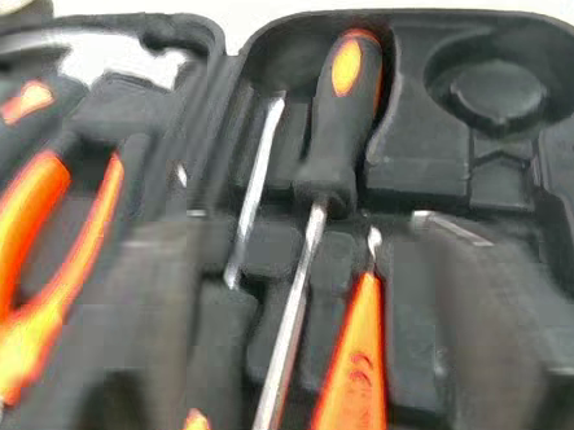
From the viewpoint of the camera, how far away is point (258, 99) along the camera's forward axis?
0.701 feet

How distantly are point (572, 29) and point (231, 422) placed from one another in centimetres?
18.6

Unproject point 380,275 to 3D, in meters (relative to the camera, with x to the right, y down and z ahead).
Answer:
(0.028, 0.018, 0.155)

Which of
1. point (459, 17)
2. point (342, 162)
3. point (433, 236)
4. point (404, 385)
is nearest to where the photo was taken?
point (433, 236)

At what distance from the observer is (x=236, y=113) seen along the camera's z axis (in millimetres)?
205

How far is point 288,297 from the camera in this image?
0.512 feet

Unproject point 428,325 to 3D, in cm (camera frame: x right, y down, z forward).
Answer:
(3.9, 3.1, 14.3)

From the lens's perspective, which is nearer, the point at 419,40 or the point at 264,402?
the point at 264,402

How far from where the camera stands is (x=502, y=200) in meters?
0.172

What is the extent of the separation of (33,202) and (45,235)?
0.013 meters

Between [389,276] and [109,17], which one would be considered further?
[109,17]

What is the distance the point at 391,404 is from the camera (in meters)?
0.136

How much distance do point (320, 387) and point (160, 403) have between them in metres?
0.078

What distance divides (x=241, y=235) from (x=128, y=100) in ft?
0.294

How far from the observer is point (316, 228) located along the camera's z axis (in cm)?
16.7

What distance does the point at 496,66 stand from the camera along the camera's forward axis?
20.7 cm

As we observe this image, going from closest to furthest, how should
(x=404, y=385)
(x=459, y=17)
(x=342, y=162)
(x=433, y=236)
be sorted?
1. (x=433, y=236)
2. (x=404, y=385)
3. (x=342, y=162)
4. (x=459, y=17)

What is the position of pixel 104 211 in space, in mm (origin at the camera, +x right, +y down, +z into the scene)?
(-63, -1, 175)

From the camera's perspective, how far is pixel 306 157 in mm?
186

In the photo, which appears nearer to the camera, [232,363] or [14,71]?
[232,363]

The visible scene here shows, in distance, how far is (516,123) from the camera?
0.622 ft

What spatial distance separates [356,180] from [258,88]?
0.067 metres

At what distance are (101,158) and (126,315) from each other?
5.77 inches
